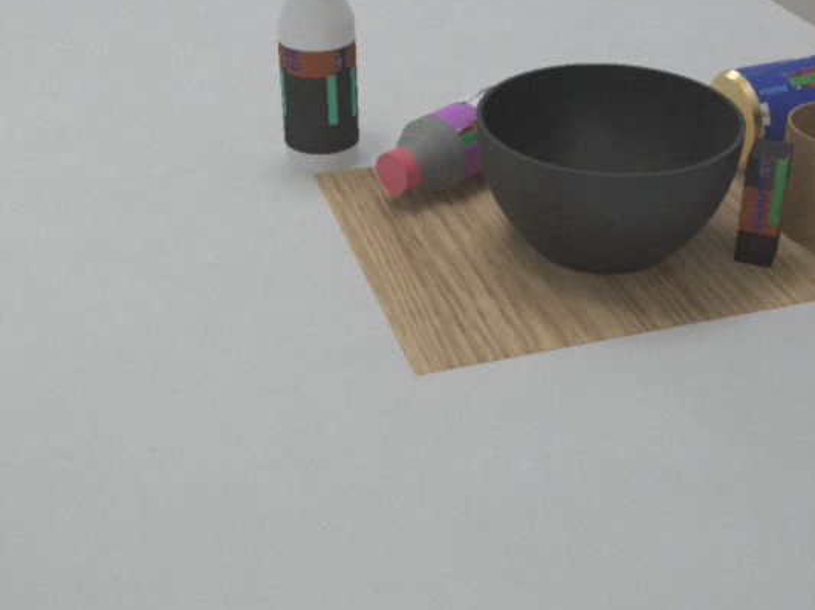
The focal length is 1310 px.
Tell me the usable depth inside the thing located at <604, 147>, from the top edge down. ~3.4 inches
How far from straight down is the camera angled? ~57 deg
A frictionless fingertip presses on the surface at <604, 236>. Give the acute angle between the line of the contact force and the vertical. ~69 deg
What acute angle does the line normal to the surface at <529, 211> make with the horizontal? ~17 deg
